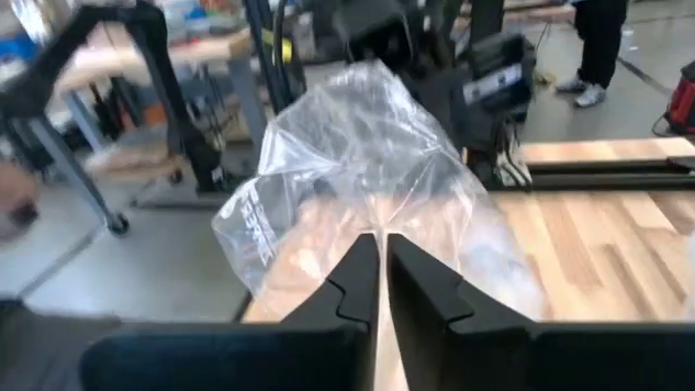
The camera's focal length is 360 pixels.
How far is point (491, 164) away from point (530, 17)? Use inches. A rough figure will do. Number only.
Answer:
59
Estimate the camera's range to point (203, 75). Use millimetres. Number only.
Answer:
1928
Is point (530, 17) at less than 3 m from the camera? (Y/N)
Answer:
Y
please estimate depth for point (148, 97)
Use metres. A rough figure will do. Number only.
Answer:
2.36
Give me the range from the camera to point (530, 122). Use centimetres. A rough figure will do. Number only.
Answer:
251
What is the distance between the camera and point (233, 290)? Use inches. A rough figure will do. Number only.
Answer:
64
